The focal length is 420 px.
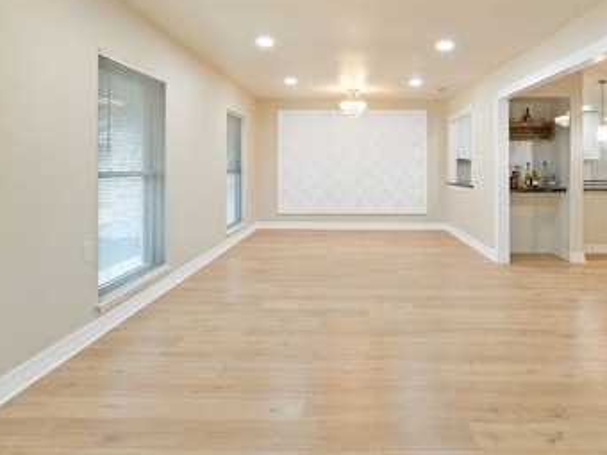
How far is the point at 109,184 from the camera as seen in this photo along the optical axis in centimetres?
357

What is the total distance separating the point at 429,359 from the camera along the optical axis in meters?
2.70

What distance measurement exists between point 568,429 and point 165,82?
4104mm

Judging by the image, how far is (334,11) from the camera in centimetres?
319

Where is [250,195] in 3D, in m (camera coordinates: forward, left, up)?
(7.98, 0.91, 0.67)

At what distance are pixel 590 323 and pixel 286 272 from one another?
3.09m

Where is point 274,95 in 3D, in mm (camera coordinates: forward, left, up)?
(7563, 490, 2493)

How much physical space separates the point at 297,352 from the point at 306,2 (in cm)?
254

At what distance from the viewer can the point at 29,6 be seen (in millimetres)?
2392

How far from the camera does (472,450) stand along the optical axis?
186 cm

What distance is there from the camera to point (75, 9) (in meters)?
2.75

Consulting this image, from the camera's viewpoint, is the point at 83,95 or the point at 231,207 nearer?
the point at 83,95

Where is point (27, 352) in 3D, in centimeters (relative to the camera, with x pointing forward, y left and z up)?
(266, 150, -66)

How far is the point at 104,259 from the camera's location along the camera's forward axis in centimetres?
362

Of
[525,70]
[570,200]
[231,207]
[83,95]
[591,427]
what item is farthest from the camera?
[231,207]

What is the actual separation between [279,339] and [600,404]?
77.4 inches

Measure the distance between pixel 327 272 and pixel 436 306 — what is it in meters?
1.56

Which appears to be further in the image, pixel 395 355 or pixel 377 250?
pixel 377 250

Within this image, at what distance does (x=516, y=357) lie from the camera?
8.73 ft

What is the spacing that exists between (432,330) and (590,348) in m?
1.05

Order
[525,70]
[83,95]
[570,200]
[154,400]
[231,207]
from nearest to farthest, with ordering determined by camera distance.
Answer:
[154,400] < [83,95] < [525,70] < [570,200] < [231,207]

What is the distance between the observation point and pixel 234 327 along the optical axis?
11.1 ft
